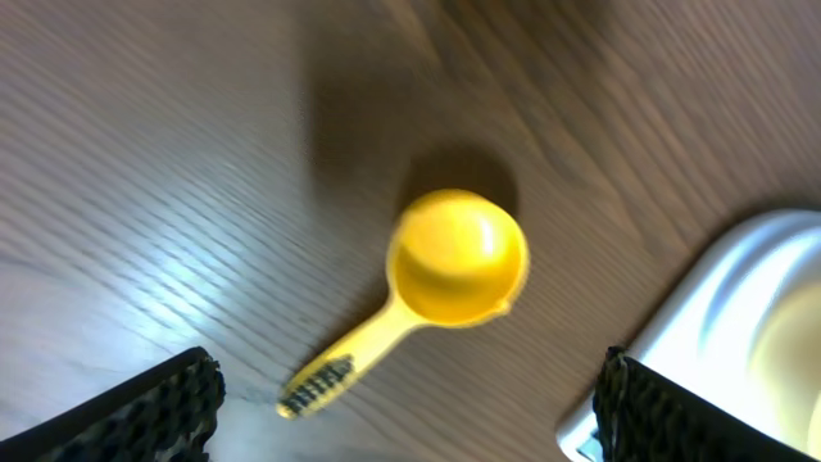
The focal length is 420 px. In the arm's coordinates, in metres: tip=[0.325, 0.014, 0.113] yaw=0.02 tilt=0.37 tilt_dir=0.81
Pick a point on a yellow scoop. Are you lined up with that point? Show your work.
Yellow scoop: at (457, 252)
Spot straight below the gripper: (346, 252)
Offset right in the picture ≈ 0.057 m
Offset up in the picture ≈ -0.001 m
Picture right, in the arm's axes = (cos(yaw), sin(yaw)) = (cos(0.02), sin(0.02)) = (1.000, 0.020)
Picture up, in the arm's axes = (-sin(yaw), cos(yaw)) = (-0.020, 1.000)
Move = offset right · picture right + offset up · picture up = 0.057 · (1.000, 0.020) + (-0.001) · (-0.020, 1.000) = (0.057, 0.000) m
New position = tip + move = (0.325, 0.014) + (0.057, 0.000) = (0.382, 0.014) m
Distance to move = √(0.057² + 0.000²) = 0.057 m
Lined up (within 0.02 m)? 0.057 ≥ 0.02, so no
